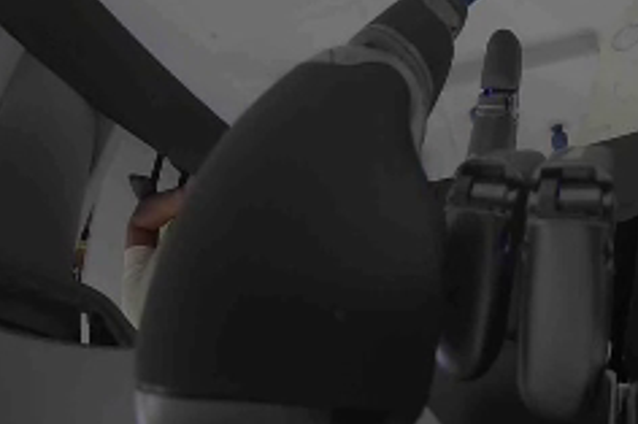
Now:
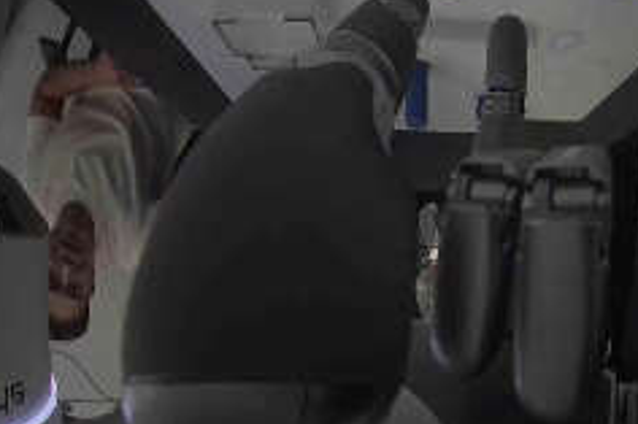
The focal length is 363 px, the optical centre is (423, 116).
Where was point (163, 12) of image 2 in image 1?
[231, 119]
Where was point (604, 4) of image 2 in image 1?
out of view
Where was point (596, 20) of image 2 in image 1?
out of view
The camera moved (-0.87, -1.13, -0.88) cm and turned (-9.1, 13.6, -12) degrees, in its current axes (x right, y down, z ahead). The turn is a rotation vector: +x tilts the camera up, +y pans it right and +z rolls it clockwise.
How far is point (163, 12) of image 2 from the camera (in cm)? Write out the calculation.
In image 1: (231, 119)
Lens distortion: too large to triangulate
Depth by eye ≈ 21.8 cm
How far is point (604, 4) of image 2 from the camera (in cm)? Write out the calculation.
In image 1: out of view, so can't triangulate
Depth by eye ≈ 21.2 cm
